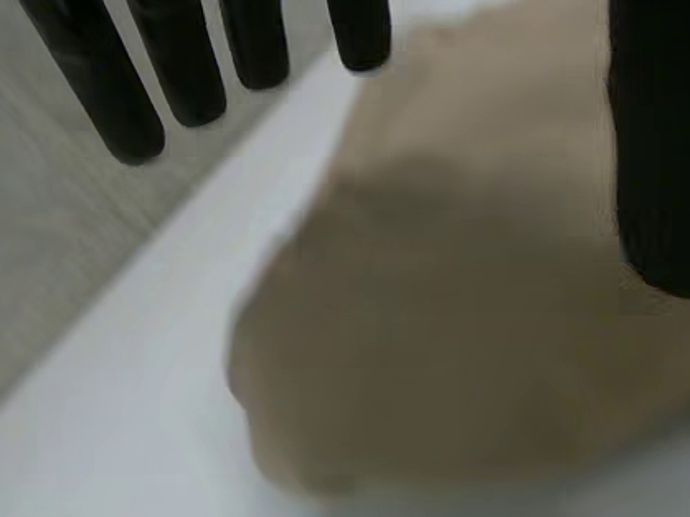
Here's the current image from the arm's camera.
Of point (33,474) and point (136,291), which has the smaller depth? Closer: point (33,474)
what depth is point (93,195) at The depth is 54.2 cm.
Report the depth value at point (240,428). The camera is 36.0 cm from point (240,428).
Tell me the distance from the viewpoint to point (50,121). Its depth is about 52.0 cm.
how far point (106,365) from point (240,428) 15.6 cm or so.
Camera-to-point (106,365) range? 46.6 cm.
